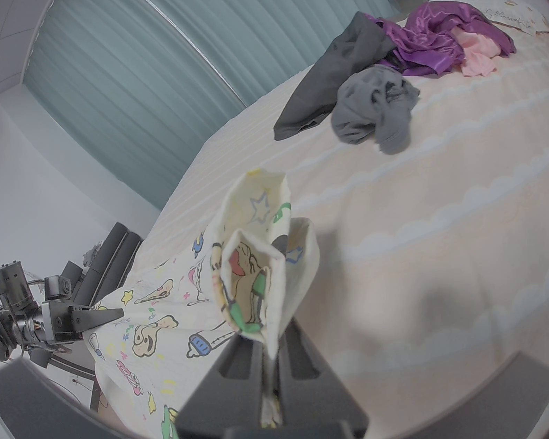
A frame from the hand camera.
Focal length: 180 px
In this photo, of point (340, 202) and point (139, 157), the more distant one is point (139, 157).
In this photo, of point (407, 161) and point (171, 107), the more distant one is point (171, 107).
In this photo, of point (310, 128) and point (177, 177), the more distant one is point (177, 177).
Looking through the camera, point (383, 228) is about 0.127 metres away.
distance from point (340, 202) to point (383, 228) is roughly 0.052 metres
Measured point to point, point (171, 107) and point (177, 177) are 0.792 metres apart.
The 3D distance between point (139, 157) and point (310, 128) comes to 2.051 metres.
